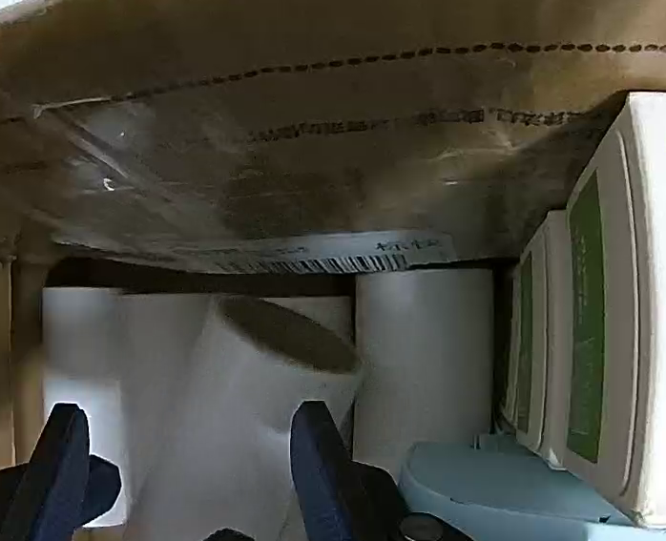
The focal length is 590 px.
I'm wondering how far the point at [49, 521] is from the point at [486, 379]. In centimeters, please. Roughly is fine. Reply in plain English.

About 13 cm.

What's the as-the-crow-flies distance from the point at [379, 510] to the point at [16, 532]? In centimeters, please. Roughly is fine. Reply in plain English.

Around 6 cm.

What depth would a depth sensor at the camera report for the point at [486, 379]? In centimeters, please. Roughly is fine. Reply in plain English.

That's 17 cm.

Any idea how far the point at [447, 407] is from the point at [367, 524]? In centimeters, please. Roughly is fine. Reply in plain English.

That's roughly 8 cm.

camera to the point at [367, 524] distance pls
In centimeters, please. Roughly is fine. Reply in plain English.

It's 9 cm away.

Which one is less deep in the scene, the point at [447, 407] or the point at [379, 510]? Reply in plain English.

The nearer one is the point at [379, 510].

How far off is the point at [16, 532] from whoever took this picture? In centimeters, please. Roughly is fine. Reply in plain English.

Close to 7 cm.

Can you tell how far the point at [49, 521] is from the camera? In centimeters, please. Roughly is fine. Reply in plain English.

It's roughly 8 cm from the lens.

